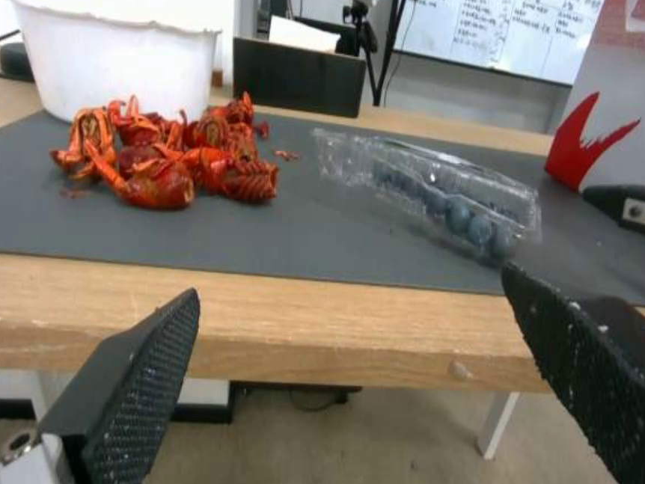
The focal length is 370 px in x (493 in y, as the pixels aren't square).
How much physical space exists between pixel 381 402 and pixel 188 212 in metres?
1.097

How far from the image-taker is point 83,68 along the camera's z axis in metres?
0.369

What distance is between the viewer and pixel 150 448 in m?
0.085

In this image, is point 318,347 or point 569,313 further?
point 318,347

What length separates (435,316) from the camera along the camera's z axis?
0.226 metres

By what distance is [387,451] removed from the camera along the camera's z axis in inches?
43.16

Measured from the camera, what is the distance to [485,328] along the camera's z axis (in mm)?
223

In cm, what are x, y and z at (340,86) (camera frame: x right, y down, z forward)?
(3.0, -20.5, 64.8)

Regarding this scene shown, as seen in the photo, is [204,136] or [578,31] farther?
[578,31]

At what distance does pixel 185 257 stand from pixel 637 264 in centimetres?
38.8

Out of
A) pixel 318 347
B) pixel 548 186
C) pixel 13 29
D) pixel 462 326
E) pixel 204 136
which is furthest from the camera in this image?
pixel 13 29

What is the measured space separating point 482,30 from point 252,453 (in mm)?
2578

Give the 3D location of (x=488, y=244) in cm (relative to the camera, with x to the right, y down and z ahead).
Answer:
(12.9, 0.2, 28.5)

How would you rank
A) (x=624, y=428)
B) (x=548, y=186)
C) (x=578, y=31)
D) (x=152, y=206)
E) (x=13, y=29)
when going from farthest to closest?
(x=578, y=31)
(x=13, y=29)
(x=548, y=186)
(x=152, y=206)
(x=624, y=428)

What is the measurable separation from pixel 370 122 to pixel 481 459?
0.913 meters

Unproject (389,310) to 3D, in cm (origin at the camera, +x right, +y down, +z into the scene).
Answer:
(4.1, 3.2, 22.3)

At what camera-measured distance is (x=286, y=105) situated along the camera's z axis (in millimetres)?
645

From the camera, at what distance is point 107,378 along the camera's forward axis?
2.95 inches

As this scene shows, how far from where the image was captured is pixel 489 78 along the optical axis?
2973mm

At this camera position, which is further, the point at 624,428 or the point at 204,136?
the point at 204,136

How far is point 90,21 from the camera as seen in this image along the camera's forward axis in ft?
1.140

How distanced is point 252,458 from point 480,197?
0.925 m

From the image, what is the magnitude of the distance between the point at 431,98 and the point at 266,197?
2.949 m
